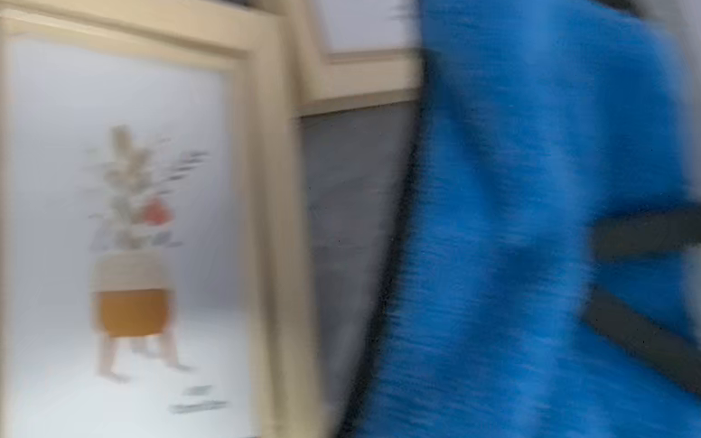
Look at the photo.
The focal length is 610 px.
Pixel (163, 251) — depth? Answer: Maybe 0.227 m.
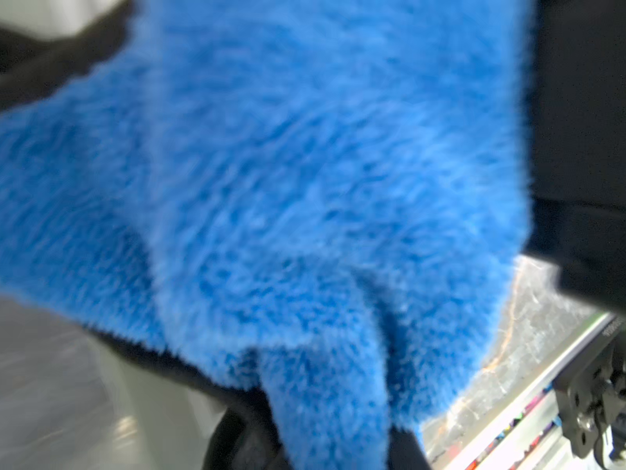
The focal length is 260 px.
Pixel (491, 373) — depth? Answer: Maybe 0.165 m.
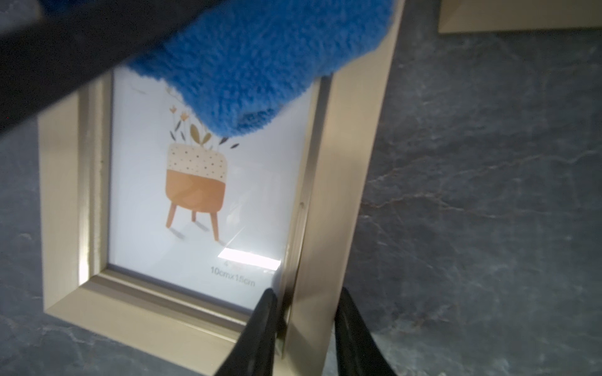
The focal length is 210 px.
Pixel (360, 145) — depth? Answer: Maybe 0.074 m.
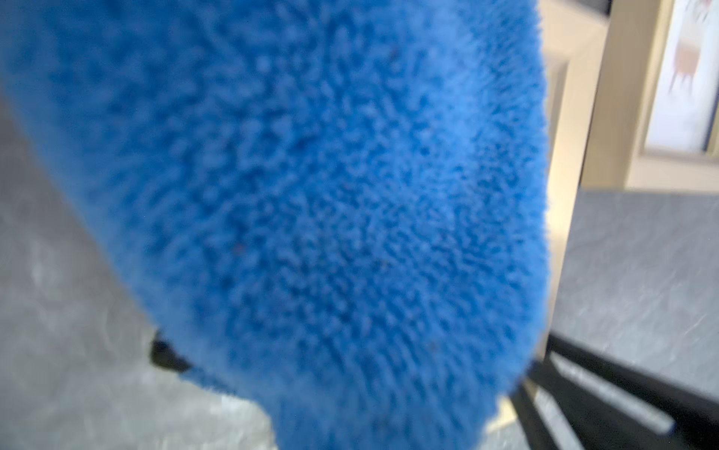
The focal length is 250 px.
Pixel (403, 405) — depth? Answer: Maybe 0.049 m.
